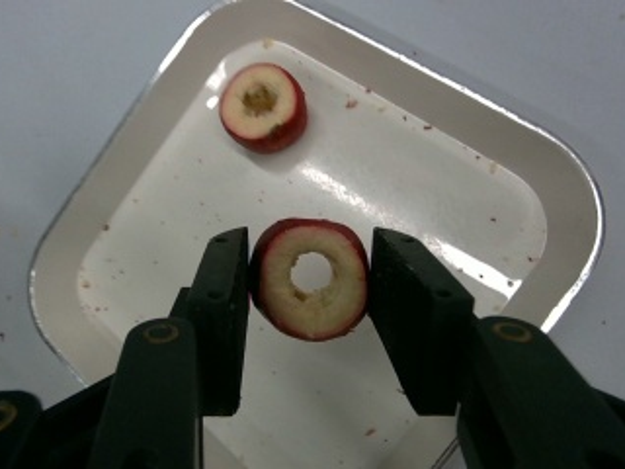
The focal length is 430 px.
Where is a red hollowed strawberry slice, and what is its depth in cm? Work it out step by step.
Pixel: (317, 315)
Opposite edges: (309, 219), (309, 339)
Span in pixels = 339 - 219 = 120 px
Real span ≈ 2.4 cm
Depth = focal length · real span / span in pixels = 430 · 2.4 / 120 = 8.6 cm
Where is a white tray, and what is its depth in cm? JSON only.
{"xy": [415, 161], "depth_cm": 14.2}
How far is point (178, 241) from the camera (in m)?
0.162
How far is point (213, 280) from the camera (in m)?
0.078
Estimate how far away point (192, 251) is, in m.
0.160
